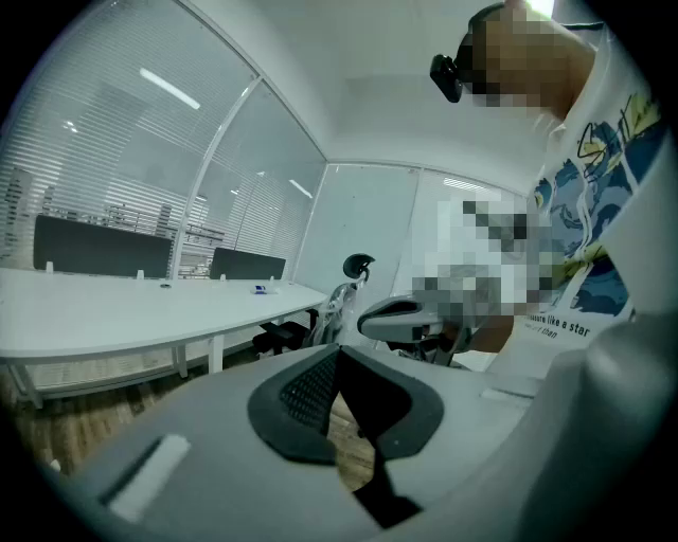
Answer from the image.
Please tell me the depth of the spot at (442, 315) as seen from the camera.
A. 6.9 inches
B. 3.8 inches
A
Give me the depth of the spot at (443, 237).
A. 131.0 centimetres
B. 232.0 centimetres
A
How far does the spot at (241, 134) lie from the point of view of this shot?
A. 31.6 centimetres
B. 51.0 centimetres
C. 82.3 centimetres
C
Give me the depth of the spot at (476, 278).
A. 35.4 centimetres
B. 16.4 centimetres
B
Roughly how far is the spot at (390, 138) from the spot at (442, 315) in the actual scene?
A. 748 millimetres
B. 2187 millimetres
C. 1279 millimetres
B
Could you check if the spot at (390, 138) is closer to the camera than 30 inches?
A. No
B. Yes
A
